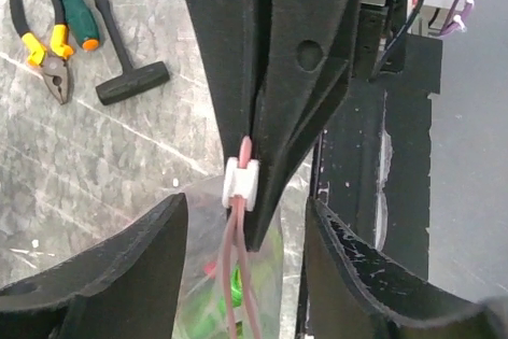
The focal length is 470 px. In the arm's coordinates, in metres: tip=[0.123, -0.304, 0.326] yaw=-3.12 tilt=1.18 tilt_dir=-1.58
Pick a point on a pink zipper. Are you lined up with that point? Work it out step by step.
Pink zipper: at (239, 213)
Going straight down, the gripper lands at: (245, 211)
Gap right in the image ≈ -0.002 m
Gap up in the image ≈ 0.000 m
Image right, in the arm's axes = (cos(yaw), sin(yaw)) = (cos(-3.12), sin(-3.12)) = (-1.000, -0.022)
Image up, in the arm's axes = (-sin(yaw), cos(yaw)) = (0.022, -1.000)
Move = gap right × image right + gap up × image up = -0.002 × (-1.000, -0.022) + 0.000 × (0.022, -1.000) = (0.002, 0.000) m
Target = tip + move = (0.123, -0.304) + (0.002, 0.000) = (0.125, -0.304) m
Distance to move = √(0.002² + 0.000²) = 0.002 m
Lined up (within 0.02 m)? 0.002 < 0.02, so yes
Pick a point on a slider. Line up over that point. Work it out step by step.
Slider: at (241, 182)
Going straight down, the gripper lands at: (245, 211)
Gap right in the image ≈ -0.002 m
Gap up in the image ≈ 0.009 m
Image right, in the arm's axes = (cos(yaw), sin(yaw)) = (cos(-3.12), sin(-3.12)) = (-1.000, -0.022)
Image up, in the arm's axes = (-sin(yaw), cos(yaw)) = (0.022, -1.000)
Move = gap right × image right + gap up × image up = -0.002 × (-1.000, -0.022) + 0.009 × (0.022, -1.000) = (0.002, -0.009) m
Target = tip + move = (0.123, -0.304) + (0.002, -0.009) = (0.125, -0.313) m
Distance to move = √(0.002² + (-0.009)²) = 0.009 m
Lined up already (within 0.02 m)? 0.009 < 0.02, so yes
